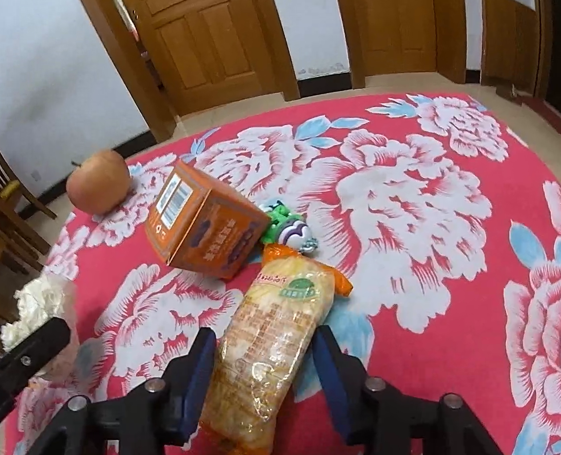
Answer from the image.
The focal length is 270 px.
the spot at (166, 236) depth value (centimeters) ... 12.4
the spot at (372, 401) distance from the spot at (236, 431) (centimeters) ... 5.8
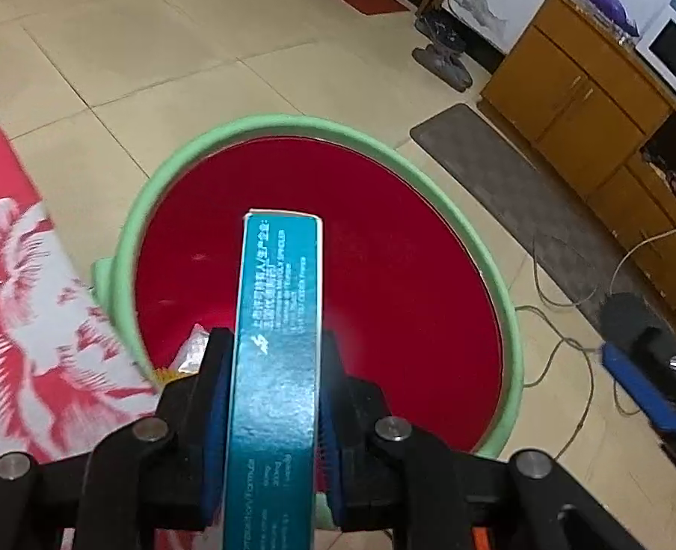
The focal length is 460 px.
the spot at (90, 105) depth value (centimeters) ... 90.3
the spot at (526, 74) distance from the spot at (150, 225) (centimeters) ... 161.5
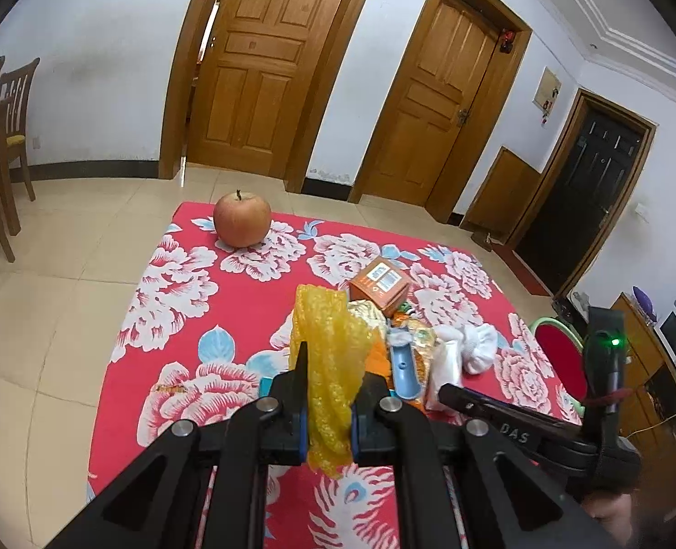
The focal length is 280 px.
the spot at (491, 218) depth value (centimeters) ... 243.8
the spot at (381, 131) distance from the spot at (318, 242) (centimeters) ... 162.9
